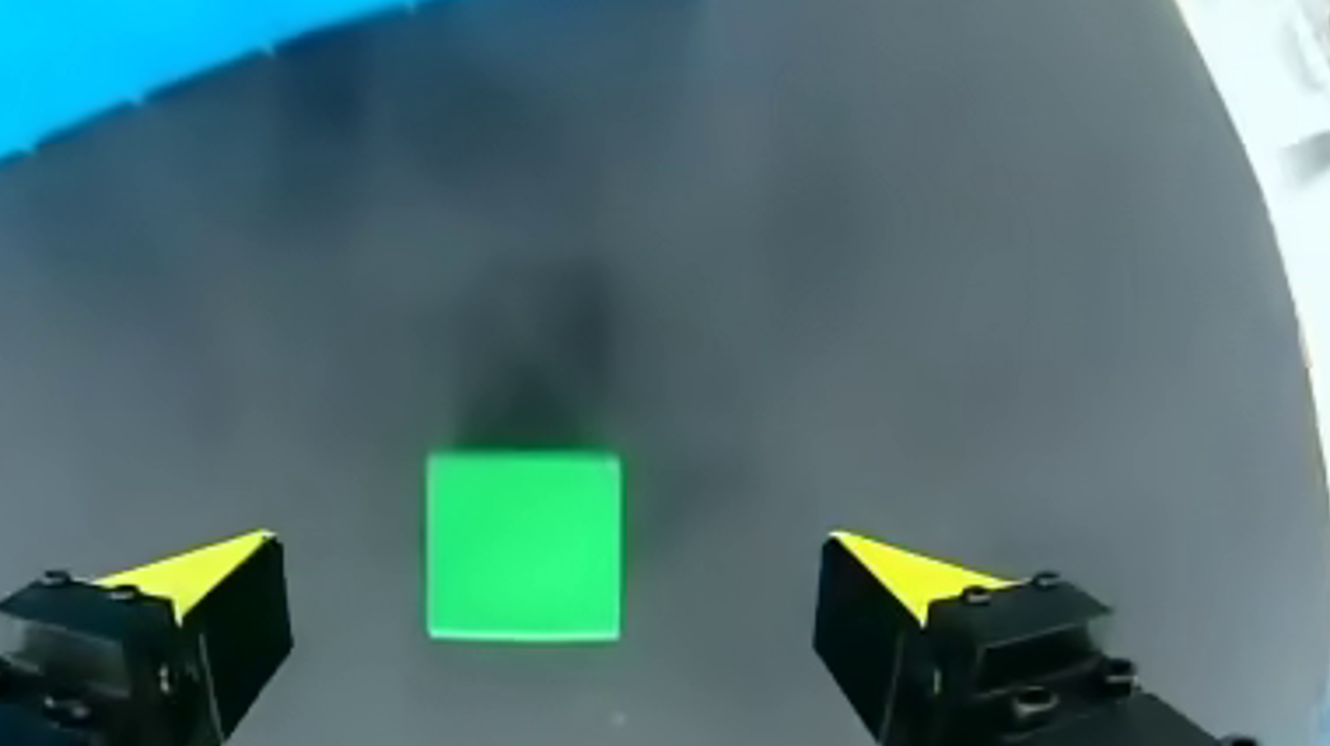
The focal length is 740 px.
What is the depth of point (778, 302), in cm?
14.2
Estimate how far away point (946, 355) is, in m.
0.141
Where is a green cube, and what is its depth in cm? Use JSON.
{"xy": [530, 541], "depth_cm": 10.7}
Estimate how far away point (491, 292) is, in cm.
14.0
